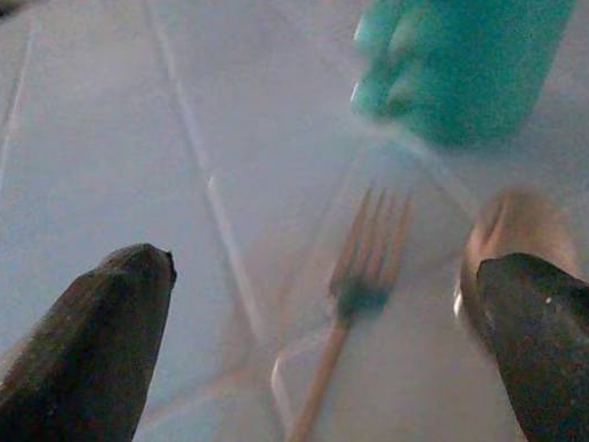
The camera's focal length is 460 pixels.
Compute the depth of the surface at <329, 433> in camera coordinates.
[A] 133 millimeters
[B] 226 millimeters
[C] 78 millimeters
[D] 46 millimeters
Answer:
[A]
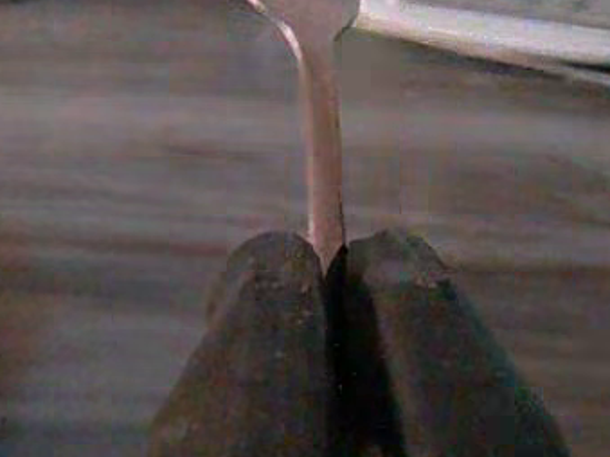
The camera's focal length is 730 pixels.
Compute the depth of the surface at <450, 74> in camera coordinates.
[A] 399 millimeters
[B] 764 millimeters
Answer:
[A]
